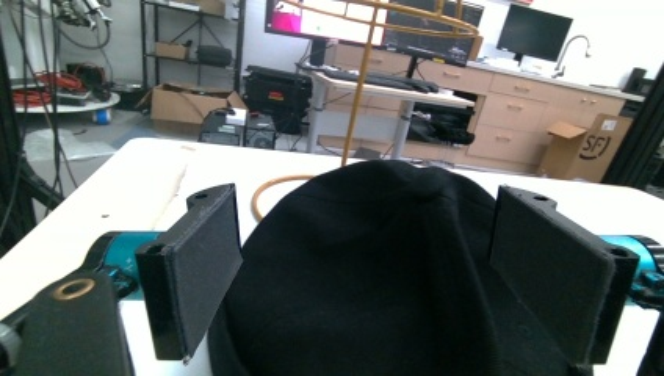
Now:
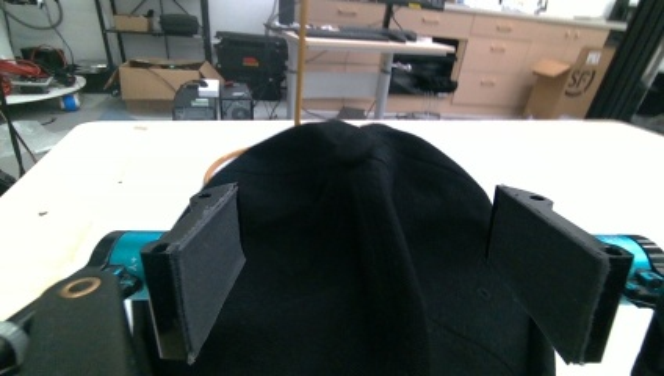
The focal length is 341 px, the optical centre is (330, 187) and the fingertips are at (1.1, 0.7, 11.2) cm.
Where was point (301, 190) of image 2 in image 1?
[368, 218]
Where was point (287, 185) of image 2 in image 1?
[353, 213]
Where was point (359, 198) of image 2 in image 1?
[430, 229]
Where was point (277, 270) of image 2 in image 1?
[344, 287]
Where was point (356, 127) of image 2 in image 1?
[417, 168]
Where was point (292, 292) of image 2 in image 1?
[359, 308]
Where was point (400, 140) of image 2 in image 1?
[461, 183]
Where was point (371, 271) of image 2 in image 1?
[441, 294]
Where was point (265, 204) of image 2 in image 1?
[333, 227]
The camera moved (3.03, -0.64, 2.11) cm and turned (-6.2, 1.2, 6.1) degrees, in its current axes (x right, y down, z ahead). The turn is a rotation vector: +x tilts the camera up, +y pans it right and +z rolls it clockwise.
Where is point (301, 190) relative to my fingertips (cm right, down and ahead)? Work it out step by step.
In image 1: (368, 218)
Lens distortion: small
Without the rotation = (368, 218) rotated by (6.2, -1.2, -6.1) degrees = (362, 177)
Parallax in x = 362 − 301 = 61 px
Pixels from centre = 362 − 330 = 32 px
Depth = (focal length × move right − pixels from centre × move ahead) ÷ parallax = (341 × 3.03 − 32 × 2.11) ÷ 61 = (1033.23 − 67.52) ÷ 61 = 965.71 ÷ 61 = 15.8 cm
Right of the camera = (x − centre x) × depth ÷ focal length = (301 − 330) × 15.8 ÷ 341 = -1.3 cm
Down from the camera = (y − centre y) × depth ÷ focal length = (190 − 187) × 15.8 ÷ 341 = 0.1 cm
From the fingertips = (right, down, depth) − fingertips = (-1.3, 0.1, 15.8) − (1.1, 0.7, 11.2) = (-2.4, -0.6, 4.6) cm
Is that point where the fingertips would close? no
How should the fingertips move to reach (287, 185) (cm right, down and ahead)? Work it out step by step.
In image 1: (353, 213)
Lens distortion: small
Without the rotation = (353, 213) rotated by (6.2, -1.2, -6.1) degrees = (346, 174)
Parallax in x = 346 − 287 = 59 px
Pixels from centre = 346 − 330 = 16 px
Depth = (focal length × move right − pixels from centre × move ahead) ÷ parallax = (341 × 3.03 − 16 × 2.11) ÷ 59 = (1033.23 − 33.76) ÷ 59 = 999.47 ÷ 59 = 16.9 cm
Right of the camera = (x − centre x) × depth ÷ focal length = (287 − 330) × 16.9 ÷ 341 = -2.1 cm
Down from the camera = (y − centre y) × depth ÷ focal length = (185 − 187) × 16.9 ÷ 341 = -0.1 cm
From the fingertips = (right, down, depth) − fingertips = (-2.1, -0.1, 16.9) − (1.1, 0.7, 11.2) = (-3.2, -0.8, 5.7) cm
Is that point where the fingertips would close? no
